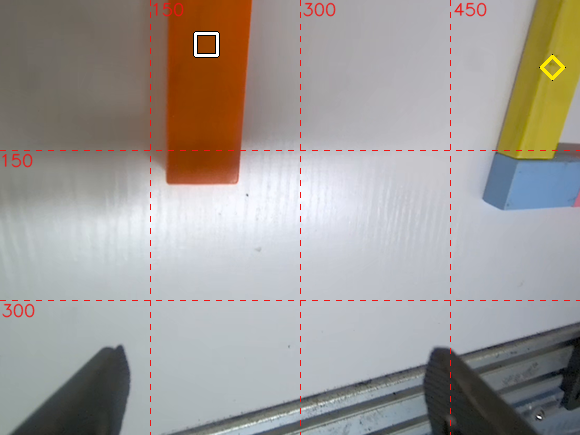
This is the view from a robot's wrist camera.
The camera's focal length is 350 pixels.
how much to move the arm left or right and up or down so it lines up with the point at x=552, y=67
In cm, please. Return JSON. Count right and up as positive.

{"right_cm": 13.9, "up_cm": 5.0}

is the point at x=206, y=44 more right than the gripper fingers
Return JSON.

{"result": false}

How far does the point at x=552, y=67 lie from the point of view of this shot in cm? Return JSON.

{"result_cm": 17.8}

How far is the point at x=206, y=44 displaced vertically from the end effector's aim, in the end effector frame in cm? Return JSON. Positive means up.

{"up_cm": 6.8}

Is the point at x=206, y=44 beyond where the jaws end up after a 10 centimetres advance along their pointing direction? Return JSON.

{"result": false}

